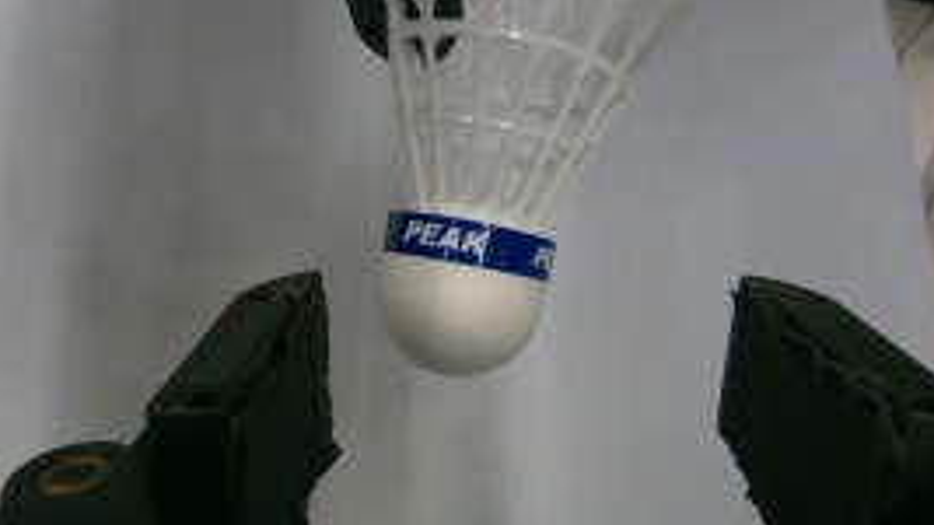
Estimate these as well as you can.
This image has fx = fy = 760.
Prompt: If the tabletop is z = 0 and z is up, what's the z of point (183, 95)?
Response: Roughly 0.0cm

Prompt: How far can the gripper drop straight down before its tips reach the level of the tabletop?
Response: Roughly 8.9cm

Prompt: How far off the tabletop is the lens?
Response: Roughly 20.1cm

